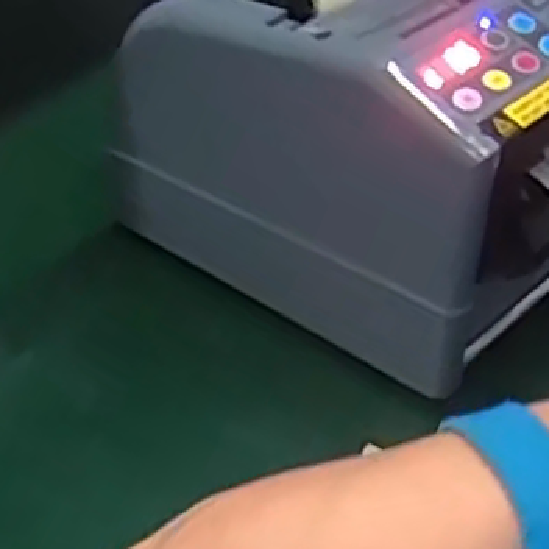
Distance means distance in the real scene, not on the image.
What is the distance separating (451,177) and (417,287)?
4.8 centimetres

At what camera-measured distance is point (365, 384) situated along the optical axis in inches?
16.57

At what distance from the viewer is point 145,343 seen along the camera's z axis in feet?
1.498

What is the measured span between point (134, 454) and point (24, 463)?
0.132 ft

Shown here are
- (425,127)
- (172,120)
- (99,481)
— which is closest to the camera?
(425,127)

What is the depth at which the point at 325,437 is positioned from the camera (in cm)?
40.5

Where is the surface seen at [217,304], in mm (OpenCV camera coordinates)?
(-24, 13, 464)

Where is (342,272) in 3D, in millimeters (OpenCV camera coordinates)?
(26, -1, 408)

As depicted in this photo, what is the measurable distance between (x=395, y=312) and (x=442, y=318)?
20 mm

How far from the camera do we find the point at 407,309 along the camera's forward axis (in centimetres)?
39.2

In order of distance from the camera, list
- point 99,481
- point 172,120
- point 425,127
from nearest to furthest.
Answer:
point 425,127, point 99,481, point 172,120

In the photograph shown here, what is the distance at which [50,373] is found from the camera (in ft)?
1.472

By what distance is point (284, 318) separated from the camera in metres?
0.448

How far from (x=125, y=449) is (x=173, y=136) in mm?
129

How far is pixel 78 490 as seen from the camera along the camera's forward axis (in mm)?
398

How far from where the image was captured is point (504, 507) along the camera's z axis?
0.242m

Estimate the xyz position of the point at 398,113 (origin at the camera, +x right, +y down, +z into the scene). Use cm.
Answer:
(4.1, -5.3, 35.6)

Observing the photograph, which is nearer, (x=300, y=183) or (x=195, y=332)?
(x=300, y=183)

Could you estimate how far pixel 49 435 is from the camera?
0.421 m

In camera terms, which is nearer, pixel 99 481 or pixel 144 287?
pixel 99 481

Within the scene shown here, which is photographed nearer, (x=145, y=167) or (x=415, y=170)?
(x=415, y=170)

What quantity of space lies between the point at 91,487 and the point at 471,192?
172 mm

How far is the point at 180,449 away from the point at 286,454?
40mm
